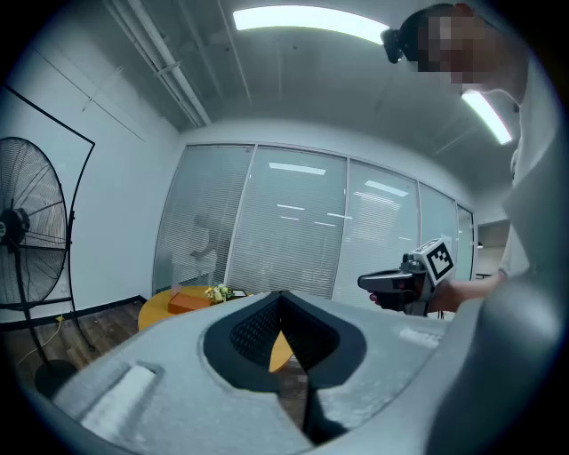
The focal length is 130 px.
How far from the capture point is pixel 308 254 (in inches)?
53.31

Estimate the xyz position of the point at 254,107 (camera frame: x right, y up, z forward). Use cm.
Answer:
(-44.1, 184.8, 165.3)

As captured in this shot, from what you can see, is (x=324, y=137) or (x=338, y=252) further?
(x=324, y=137)

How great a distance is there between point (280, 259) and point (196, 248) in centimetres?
101.1

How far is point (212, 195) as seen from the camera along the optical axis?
1492mm

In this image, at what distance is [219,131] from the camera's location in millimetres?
1614

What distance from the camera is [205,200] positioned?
1488 millimetres

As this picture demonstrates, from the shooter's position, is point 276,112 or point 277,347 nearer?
point 277,347

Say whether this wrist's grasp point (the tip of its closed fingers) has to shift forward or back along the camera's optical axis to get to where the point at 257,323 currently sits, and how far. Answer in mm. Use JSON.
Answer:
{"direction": "back", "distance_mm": 35}

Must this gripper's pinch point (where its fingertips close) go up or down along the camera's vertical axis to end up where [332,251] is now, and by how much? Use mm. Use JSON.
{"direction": "down", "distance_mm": 211}

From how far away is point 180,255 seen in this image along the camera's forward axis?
56.00 inches

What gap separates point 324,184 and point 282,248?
863 millimetres

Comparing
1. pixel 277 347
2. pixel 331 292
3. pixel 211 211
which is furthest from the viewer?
pixel 211 211

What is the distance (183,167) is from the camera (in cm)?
157.4

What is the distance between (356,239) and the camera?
4.459 feet

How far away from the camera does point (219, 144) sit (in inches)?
61.74

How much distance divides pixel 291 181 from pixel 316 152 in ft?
1.71

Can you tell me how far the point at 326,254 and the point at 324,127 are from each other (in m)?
1.69

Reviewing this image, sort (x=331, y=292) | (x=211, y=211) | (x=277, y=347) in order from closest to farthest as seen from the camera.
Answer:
(x=277, y=347) < (x=331, y=292) < (x=211, y=211)

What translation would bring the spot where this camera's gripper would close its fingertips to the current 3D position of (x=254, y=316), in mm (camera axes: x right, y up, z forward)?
(-26, -3, -37)

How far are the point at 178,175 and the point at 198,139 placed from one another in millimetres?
633

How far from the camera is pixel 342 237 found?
4.486ft

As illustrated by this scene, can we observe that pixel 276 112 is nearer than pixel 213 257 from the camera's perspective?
No

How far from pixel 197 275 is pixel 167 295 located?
2.189 ft

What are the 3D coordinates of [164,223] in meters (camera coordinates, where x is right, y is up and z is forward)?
(-1.630, 0.034, 1.482)

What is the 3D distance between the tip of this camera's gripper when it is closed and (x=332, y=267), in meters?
1.37

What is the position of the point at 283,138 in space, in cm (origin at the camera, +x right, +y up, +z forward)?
(-0.1, 113.8, 155.3)
